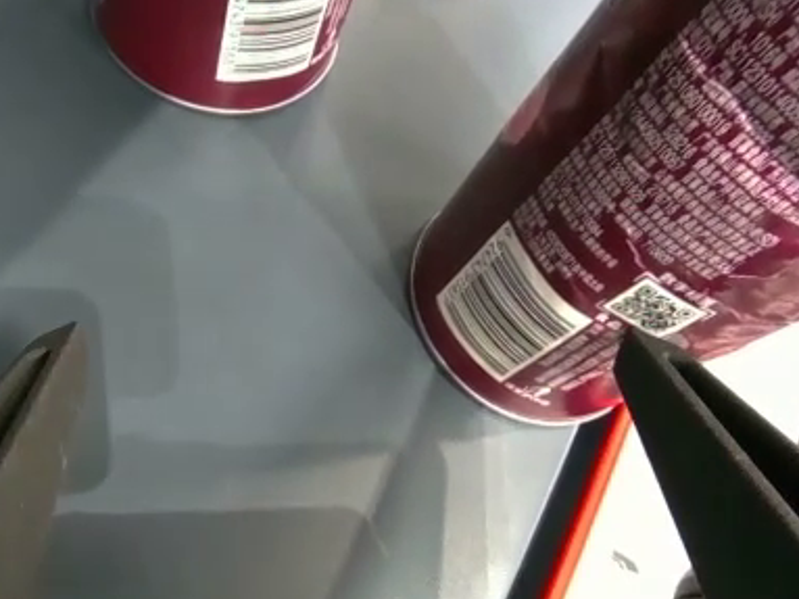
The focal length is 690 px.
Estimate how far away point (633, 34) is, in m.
0.096
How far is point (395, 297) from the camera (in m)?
0.161
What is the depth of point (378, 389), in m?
0.152
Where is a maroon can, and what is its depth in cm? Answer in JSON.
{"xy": [230, 53], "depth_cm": 14.9}
